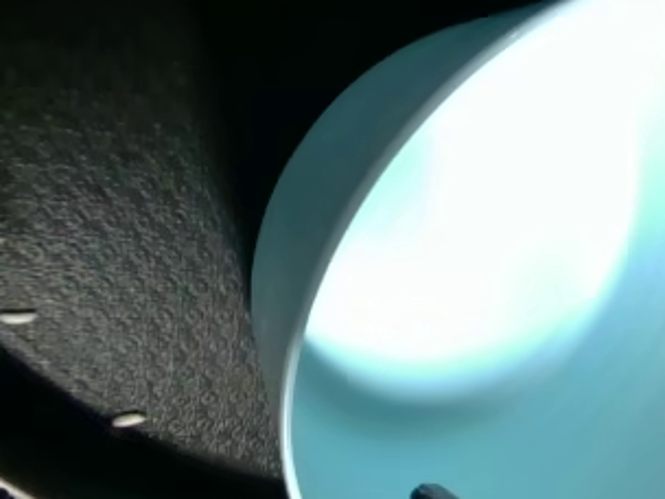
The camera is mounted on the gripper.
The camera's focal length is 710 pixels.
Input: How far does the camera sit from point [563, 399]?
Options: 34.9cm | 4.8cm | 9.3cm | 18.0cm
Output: 18.0cm
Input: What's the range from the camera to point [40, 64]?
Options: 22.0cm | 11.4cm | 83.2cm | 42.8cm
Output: 11.4cm
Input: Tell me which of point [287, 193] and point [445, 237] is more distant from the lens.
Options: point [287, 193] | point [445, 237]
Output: point [445, 237]
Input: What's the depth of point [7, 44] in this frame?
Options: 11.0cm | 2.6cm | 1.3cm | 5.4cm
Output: 11.0cm
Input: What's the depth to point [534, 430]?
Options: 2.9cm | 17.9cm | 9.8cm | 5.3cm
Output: 17.9cm
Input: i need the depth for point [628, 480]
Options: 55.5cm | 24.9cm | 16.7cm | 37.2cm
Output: 16.7cm
